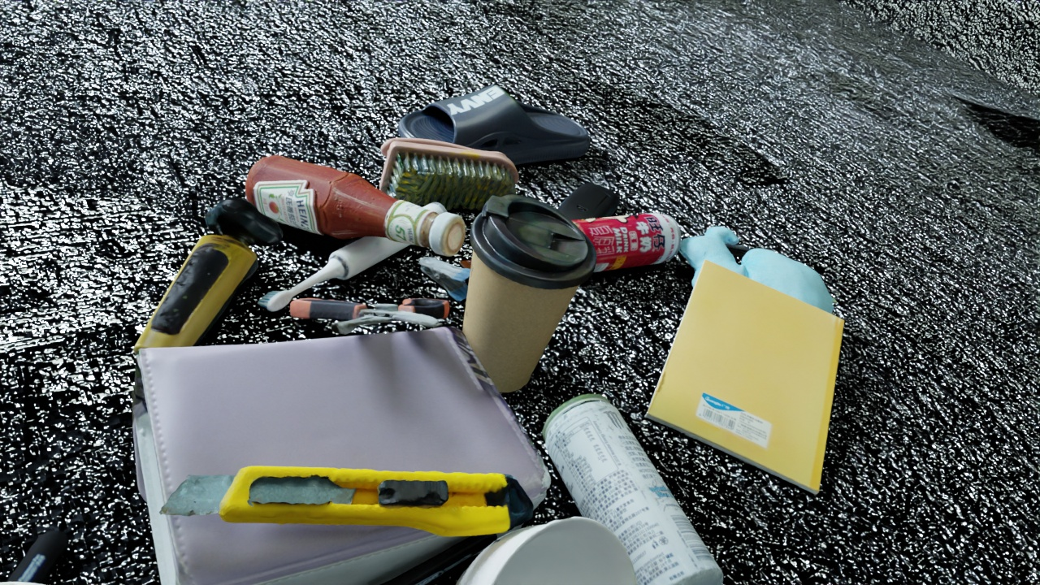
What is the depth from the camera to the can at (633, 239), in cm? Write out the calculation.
Edge pixels: (590, 240), (680, 231)
Real span parallel to the image plane ≈ 9.2 cm
Span in pixels = √((680 − 590)² + (240 − 231)²) = 90 px
Focal length ≈ 750 px
Distance = focal length × real span / span in pixels = 750 × 9.2 / 90 = 76.7 cm
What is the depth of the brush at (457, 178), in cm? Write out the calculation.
Edge pixels: (383, 164), (515, 188)
Real span parallel to the image plane ≈ 13.9 cm
Span in pixels = √((515 − 383)² + (188 − 164)²) = 134 px
Distance = focal length × real span / span in pixels = 750 × 13.9 / 134 = 77.8 cm
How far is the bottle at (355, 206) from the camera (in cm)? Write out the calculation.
Edge pixels: (247, 181), (465, 236)
Real span parallel to the image plane ≈ 19.1 cm
Span in pixels = √((465 − 247)² + (236 − 181)²) = 225 px
Distance = focal length × real span / span in pixels = 750 × 19.1 / 225 = 63.7 cm
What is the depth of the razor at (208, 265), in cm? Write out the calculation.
Edge pixels: (254, 206), (136, 351)
Real span parallel to the image plane ≈ 13.8 cm
Span in pixels = √((254 − 136)² + (351 − 206)²) = 187 px
Distance = focal length × real span / span in pixels = 750 × 13.8 / 187 = 55.3 cm
